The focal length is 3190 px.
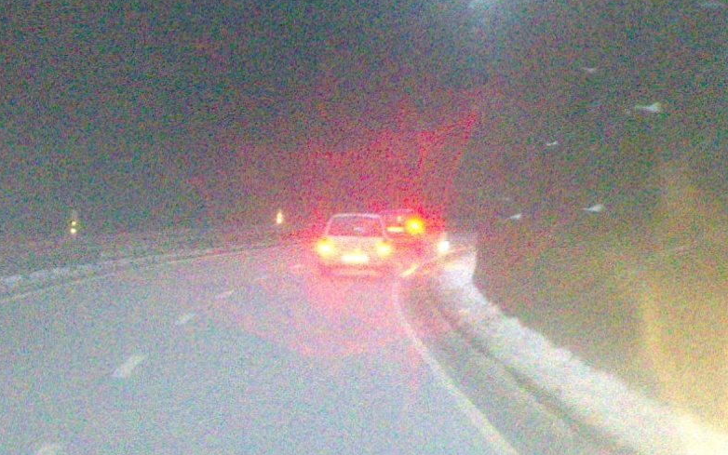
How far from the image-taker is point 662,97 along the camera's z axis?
33.8 meters

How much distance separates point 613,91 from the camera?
141ft

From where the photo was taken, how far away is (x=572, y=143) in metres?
44.0

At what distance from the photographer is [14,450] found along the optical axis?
1995 centimetres

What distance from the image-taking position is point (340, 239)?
67915mm
